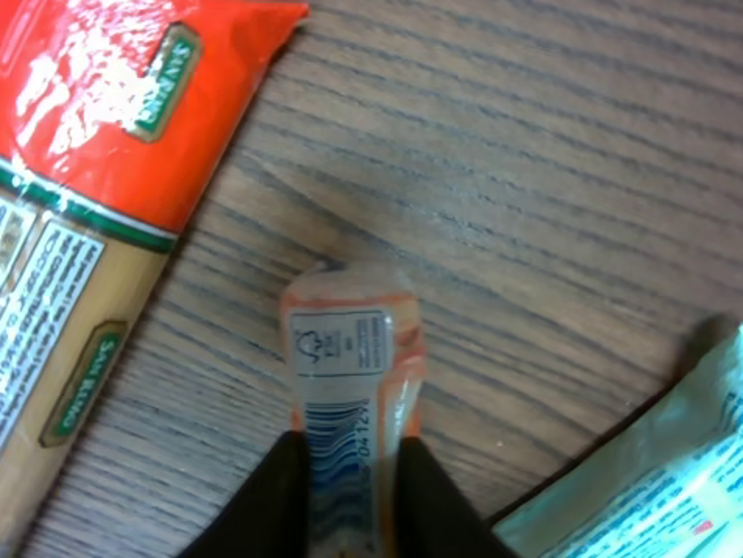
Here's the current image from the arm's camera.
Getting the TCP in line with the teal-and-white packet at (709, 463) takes 0.081 m to the right and 0.015 m down.
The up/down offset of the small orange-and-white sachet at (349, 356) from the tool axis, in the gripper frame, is 0.023 m up.
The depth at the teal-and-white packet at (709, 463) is 0.114 m.
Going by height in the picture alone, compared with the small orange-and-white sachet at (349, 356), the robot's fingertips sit lower.
